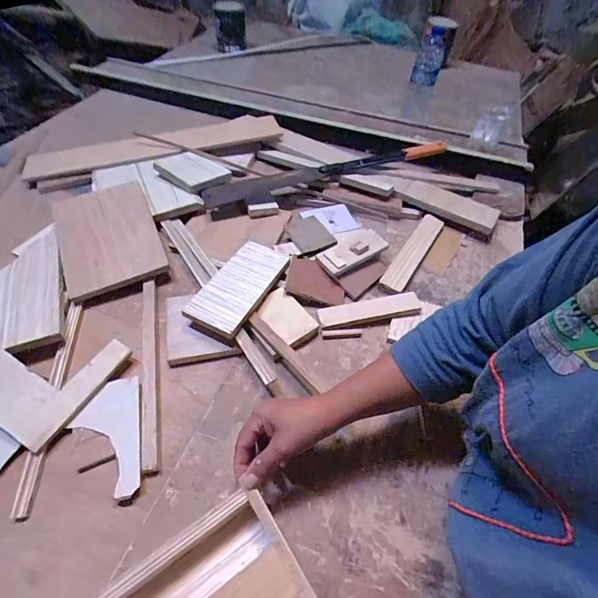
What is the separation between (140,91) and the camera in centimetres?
102.8

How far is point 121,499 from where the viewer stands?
1.325ft

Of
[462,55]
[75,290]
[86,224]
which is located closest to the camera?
[75,290]

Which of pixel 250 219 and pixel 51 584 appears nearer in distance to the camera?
pixel 51 584

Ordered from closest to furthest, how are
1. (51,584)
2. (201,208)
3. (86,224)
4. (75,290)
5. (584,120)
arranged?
(51,584)
(75,290)
(86,224)
(201,208)
(584,120)

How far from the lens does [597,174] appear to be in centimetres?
128.8

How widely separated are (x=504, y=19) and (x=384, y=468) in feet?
5.762

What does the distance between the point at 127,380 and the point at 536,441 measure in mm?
474

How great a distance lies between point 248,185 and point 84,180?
0.355 metres

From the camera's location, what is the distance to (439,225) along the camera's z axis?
70.9cm

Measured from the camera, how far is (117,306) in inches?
22.81

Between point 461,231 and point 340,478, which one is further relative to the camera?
point 461,231

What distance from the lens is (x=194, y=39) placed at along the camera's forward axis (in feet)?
4.550

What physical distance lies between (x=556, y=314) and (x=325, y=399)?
0.234 meters

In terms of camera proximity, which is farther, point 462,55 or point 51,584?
point 462,55

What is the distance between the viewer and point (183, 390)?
0.501 m

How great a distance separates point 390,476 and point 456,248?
17.87 inches

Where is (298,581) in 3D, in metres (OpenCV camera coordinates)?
(0.000, 0.265, 0.328)

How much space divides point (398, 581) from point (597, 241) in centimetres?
38.0

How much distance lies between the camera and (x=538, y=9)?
1458mm

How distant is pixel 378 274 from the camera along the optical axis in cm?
65.6

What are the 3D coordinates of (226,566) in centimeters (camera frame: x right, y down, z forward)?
(-7.6, 28.1, 36.8)

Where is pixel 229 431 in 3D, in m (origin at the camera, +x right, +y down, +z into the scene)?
(-0.093, 0.176, 0.467)
